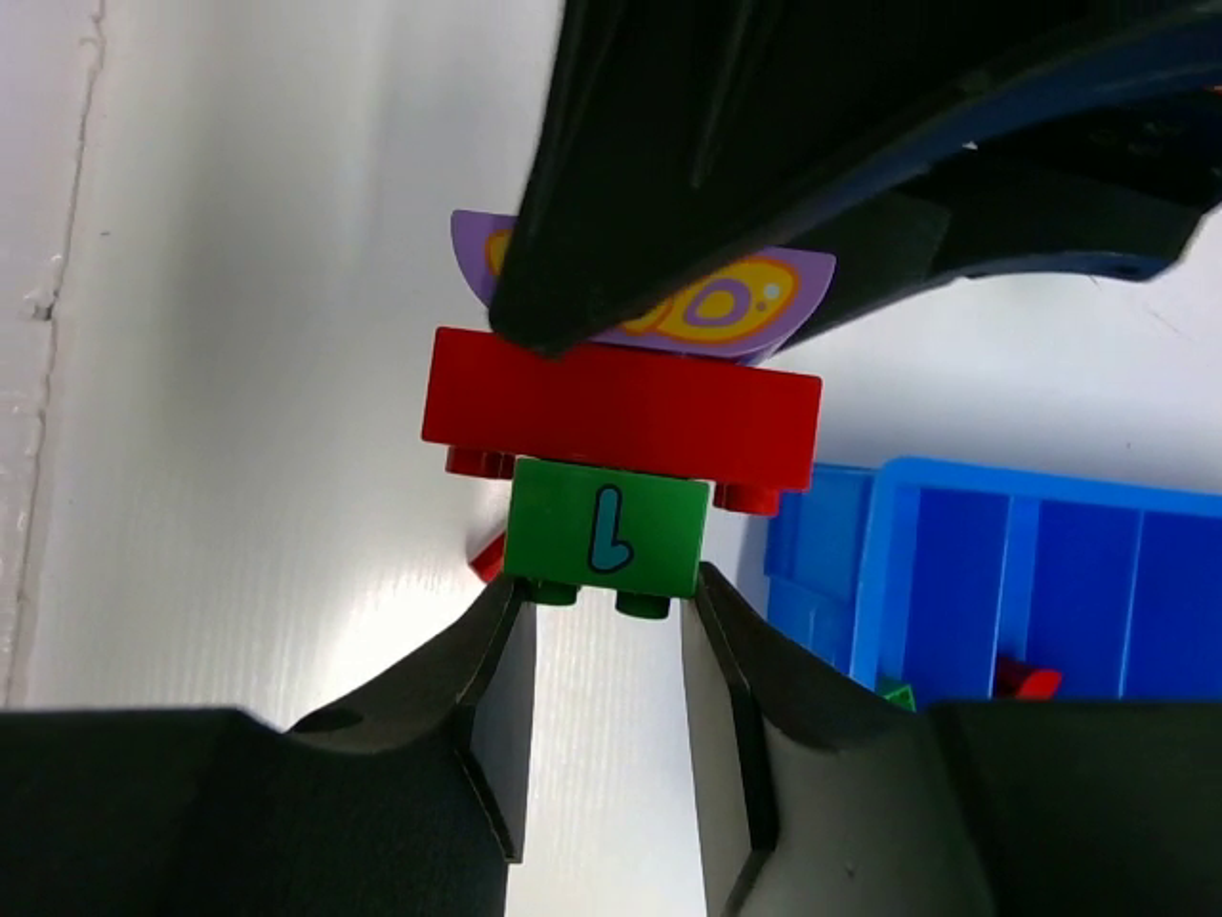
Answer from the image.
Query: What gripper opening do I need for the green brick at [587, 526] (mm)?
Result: Probably around 19 mm.
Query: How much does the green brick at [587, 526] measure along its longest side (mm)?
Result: I'd say 31 mm.
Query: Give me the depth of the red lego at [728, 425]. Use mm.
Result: It's 120 mm away.
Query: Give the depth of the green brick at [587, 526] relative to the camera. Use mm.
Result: Depth: 120 mm.
